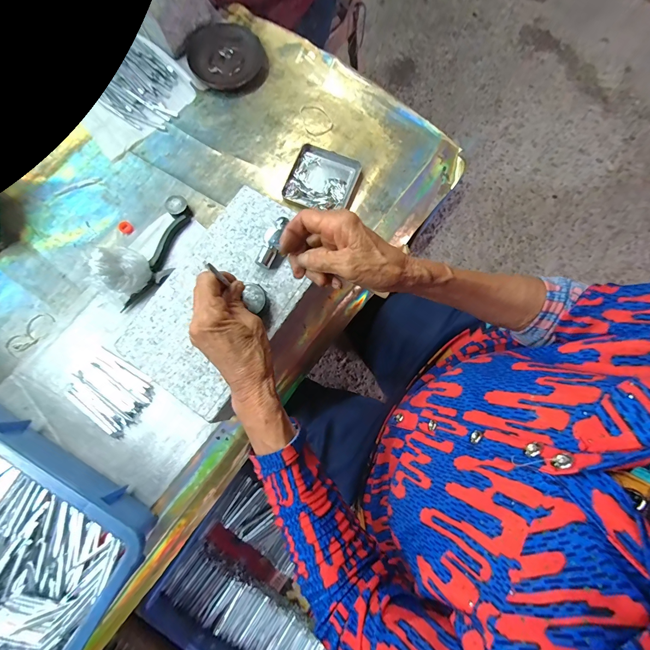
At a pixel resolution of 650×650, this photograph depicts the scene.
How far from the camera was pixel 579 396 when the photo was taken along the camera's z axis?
0.200 m

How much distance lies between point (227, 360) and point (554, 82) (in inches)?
63.46

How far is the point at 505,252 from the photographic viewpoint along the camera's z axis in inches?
39.47

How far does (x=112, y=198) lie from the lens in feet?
1.542

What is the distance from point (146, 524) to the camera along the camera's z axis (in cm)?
33.2

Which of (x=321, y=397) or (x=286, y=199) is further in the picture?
(x=321, y=397)

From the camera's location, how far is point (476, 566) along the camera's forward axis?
0.190m

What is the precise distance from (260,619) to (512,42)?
2034 millimetres

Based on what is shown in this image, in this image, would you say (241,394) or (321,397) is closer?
(241,394)

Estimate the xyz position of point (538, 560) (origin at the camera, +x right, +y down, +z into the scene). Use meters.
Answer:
(0.111, 0.123, 0.161)

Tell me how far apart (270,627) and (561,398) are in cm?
68.2

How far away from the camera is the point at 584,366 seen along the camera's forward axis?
0.247 meters

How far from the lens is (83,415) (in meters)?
0.398

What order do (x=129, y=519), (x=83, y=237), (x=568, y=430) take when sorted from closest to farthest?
(x=568, y=430) → (x=129, y=519) → (x=83, y=237)

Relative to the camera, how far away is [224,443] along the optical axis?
401mm

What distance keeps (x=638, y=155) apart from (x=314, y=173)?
4.252ft

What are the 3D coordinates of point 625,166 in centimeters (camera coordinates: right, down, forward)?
(103.2, -54.5, 106.3)

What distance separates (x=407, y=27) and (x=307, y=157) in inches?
52.58

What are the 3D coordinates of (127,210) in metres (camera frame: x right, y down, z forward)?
(-0.298, -0.173, 0.466)

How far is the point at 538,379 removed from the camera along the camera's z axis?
237 mm

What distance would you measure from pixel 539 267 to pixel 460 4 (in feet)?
4.092

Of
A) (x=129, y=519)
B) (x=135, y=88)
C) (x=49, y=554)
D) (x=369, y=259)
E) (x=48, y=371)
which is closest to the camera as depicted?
(x=369, y=259)
